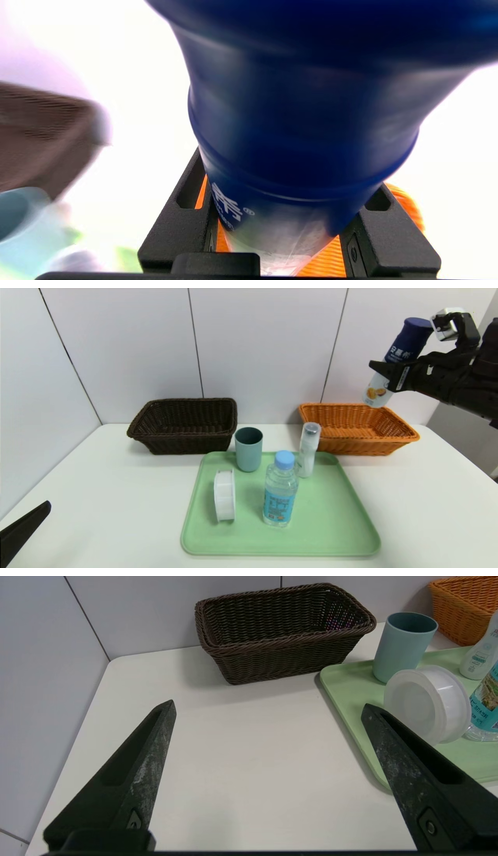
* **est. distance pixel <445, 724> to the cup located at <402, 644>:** 15.5 centimetres
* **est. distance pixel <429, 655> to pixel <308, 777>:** 37.9 centimetres
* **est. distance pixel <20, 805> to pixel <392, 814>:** 43.4 centimetres
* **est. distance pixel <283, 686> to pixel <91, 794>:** 41.6 centimetres
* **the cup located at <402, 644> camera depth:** 38.1 centimetres
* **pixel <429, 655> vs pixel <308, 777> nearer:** Pixel <308, 777>
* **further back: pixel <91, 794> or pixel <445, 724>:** Pixel <445, 724>
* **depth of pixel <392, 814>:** 28.7 centimetres
